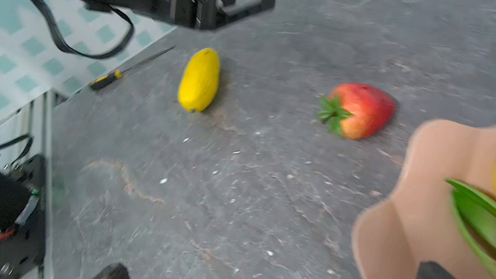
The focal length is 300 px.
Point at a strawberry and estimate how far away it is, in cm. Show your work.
Pixel: (356, 112)
Endpoints: (320, 105), (390, 117)
Span in pixels = sqrt((390 - 320)^2 + (117 - 105)^2) = 71 px
Real span ≈ 7.5 cm
Depth = focal length * real span / span in pixels = 300 * 7.5 / 71 = 31.7 cm
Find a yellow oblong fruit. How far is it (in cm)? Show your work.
Pixel: (200, 80)
Endpoints: (183, 74), (218, 85)
Span in pixels = sqrt((218 - 183)^2 + (85 - 74)^2) = 37 px
Real span ≈ 5.0 cm
Depth = focal length * real span / span in pixels = 300 * 5.0 / 37 = 40.5 cm
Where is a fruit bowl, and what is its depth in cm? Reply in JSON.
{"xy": [403, 233], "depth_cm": 22.2}
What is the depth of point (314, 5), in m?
0.528
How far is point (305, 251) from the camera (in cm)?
27.4
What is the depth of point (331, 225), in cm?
28.2
